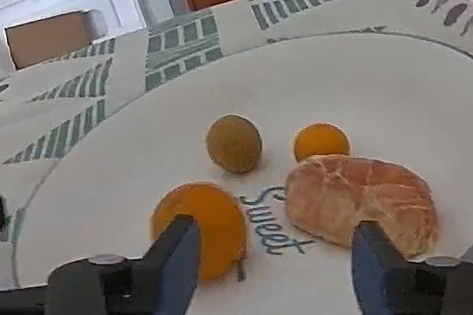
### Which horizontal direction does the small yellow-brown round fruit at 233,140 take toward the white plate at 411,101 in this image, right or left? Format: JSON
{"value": "right"}

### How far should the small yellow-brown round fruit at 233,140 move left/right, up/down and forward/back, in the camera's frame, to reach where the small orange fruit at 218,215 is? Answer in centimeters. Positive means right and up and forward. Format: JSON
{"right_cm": -0.2, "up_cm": -2.2, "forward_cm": -6.2}

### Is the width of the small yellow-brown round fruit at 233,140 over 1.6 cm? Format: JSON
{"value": true}

